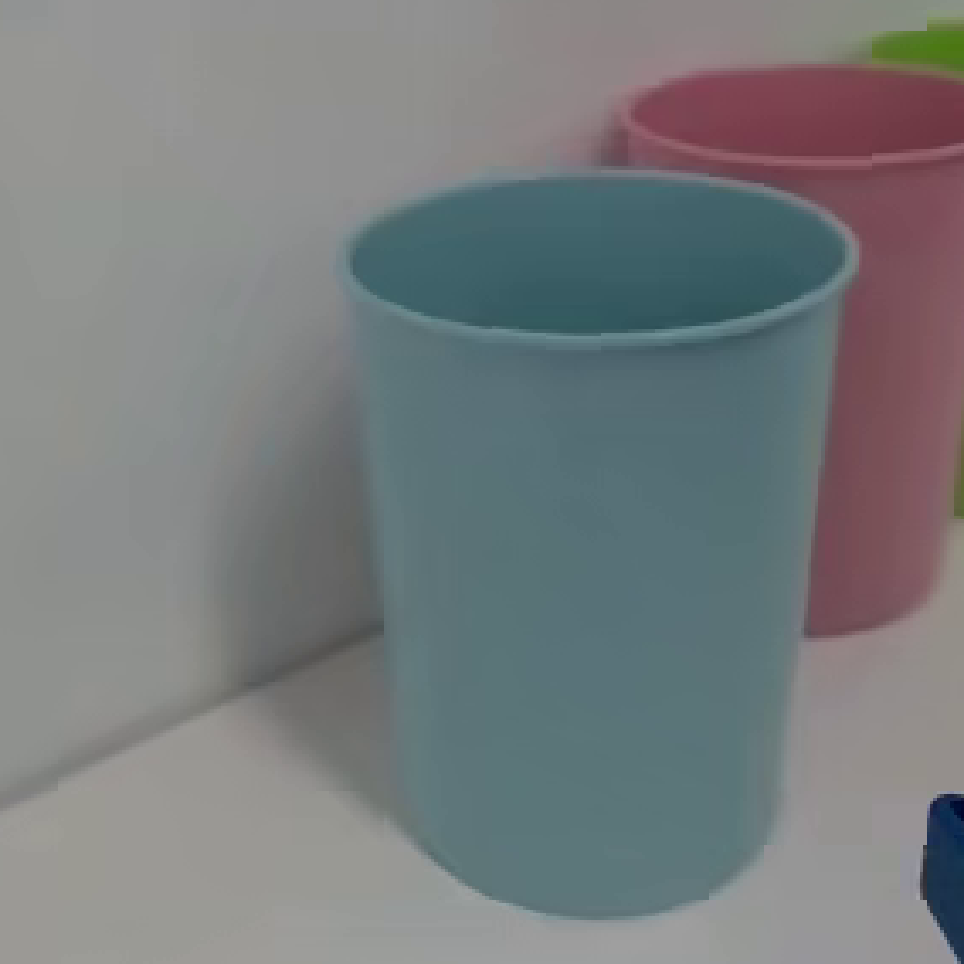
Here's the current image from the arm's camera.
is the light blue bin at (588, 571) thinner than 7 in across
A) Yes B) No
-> A) Yes
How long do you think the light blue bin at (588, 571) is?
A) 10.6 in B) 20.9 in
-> A) 10.6 in
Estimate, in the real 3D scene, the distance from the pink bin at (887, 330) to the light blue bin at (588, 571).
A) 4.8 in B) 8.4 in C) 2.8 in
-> B) 8.4 in
